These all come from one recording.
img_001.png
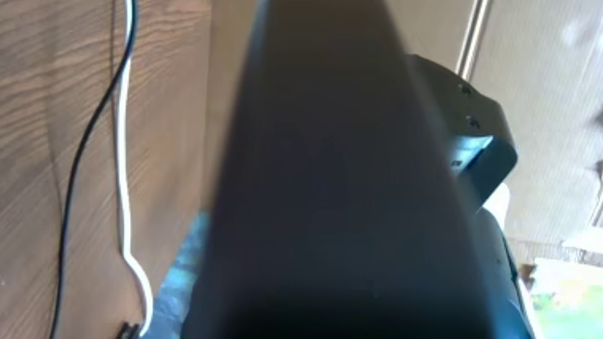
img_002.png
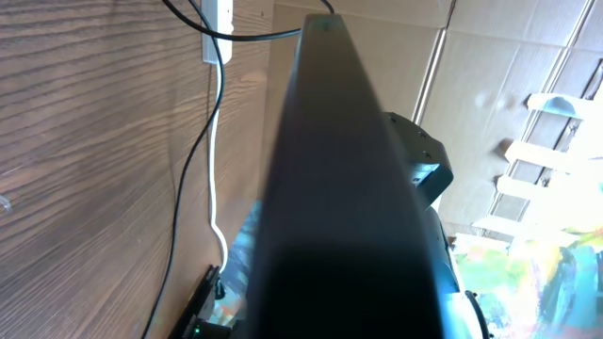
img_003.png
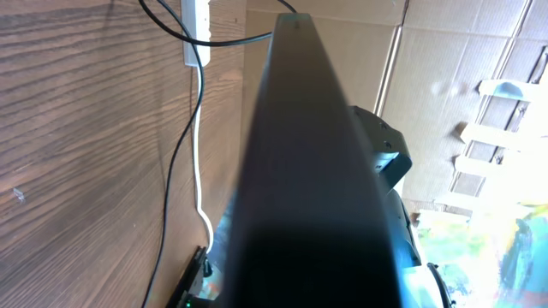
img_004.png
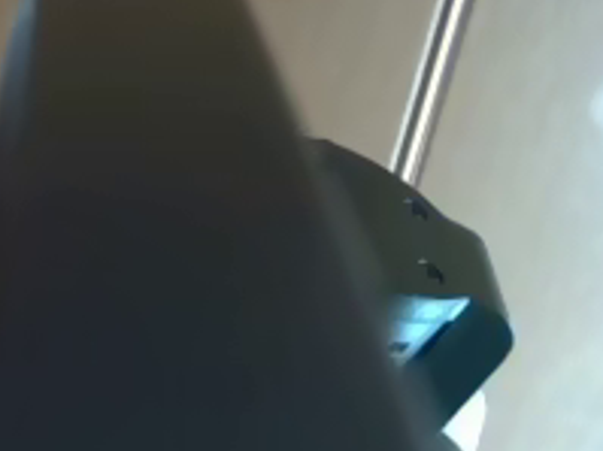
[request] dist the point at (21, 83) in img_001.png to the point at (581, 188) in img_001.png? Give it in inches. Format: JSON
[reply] {"answer_in": 36.5}
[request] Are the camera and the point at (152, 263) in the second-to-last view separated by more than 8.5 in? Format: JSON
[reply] {"answer": true}
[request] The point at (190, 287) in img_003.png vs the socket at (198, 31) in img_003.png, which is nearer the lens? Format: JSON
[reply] {"answer": "socket at (198, 31) in img_003.png"}
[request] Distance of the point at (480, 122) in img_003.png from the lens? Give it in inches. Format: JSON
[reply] {"answer_in": 33.1}
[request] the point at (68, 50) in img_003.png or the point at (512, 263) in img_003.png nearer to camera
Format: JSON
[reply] {"answer": "point at (68, 50) in img_003.png"}
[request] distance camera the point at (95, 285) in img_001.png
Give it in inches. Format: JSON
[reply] {"answer_in": 20.1}
